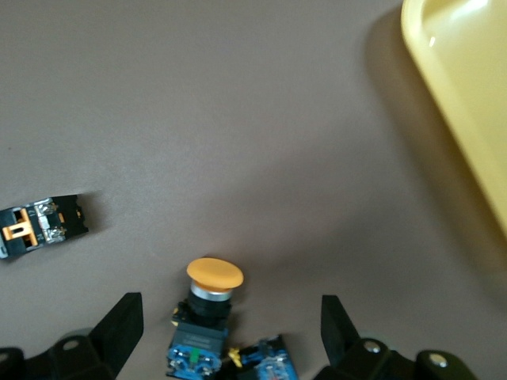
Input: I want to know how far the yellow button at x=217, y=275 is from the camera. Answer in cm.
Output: 20.4 cm
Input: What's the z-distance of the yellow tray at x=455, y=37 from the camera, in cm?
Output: 22.9 cm
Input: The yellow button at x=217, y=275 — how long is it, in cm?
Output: 3.8 cm
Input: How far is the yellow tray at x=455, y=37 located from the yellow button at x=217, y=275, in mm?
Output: 248 mm
